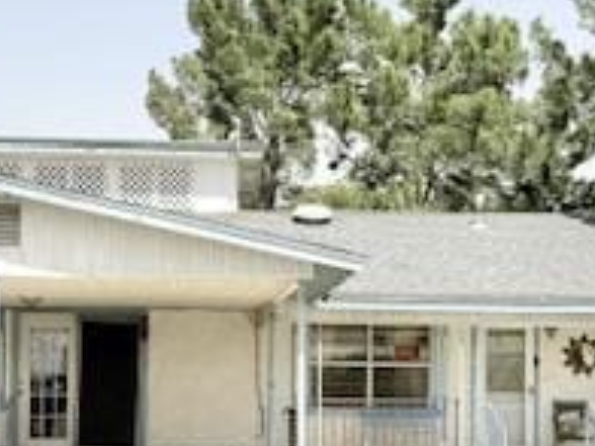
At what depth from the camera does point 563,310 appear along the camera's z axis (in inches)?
924

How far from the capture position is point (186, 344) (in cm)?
2445

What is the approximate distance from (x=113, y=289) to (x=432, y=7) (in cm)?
2280

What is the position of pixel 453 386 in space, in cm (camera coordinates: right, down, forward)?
(230, 241, 2457)

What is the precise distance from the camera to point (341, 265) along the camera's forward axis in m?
17.7

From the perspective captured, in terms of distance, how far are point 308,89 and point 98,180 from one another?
1531 centimetres

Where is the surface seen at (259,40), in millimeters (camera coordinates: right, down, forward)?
(-975, -4656, 42283)

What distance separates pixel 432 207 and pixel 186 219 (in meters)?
22.0

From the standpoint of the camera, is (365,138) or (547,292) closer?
(547,292)

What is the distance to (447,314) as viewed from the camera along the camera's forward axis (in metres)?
23.6

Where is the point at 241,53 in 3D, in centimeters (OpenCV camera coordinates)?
(-144, -434, 4221)

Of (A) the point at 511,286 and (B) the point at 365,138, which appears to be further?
(B) the point at 365,138

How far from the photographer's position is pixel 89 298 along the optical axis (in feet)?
71.6

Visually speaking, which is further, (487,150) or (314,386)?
(487,150)

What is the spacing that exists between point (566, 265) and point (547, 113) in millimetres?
10390

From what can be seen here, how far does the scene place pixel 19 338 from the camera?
968 inches

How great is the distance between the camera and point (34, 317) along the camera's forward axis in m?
24.6

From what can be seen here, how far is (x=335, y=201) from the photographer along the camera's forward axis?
126 feet

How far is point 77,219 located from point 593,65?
17.5 meters

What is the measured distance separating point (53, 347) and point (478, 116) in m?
15.5

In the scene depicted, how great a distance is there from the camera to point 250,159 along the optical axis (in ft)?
92.8
